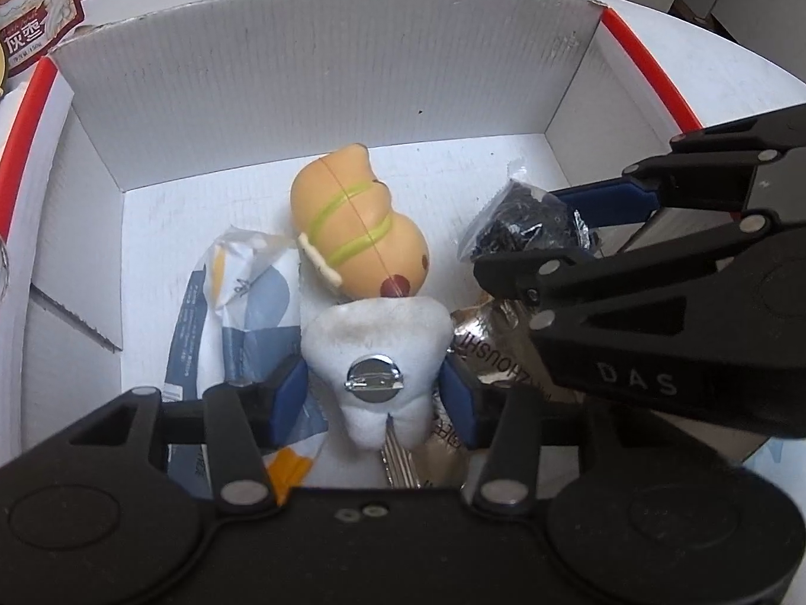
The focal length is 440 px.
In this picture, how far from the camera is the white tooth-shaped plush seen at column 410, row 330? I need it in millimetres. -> From where the picture was taken, the white tooth-shaped plush seen at column 410, row 330 is about 142 millimetres away.
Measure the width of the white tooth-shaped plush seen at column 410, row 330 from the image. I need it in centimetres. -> The true width of the white tooth-shaped plush seen at column 410, row 330 is 4.1 centimetres.
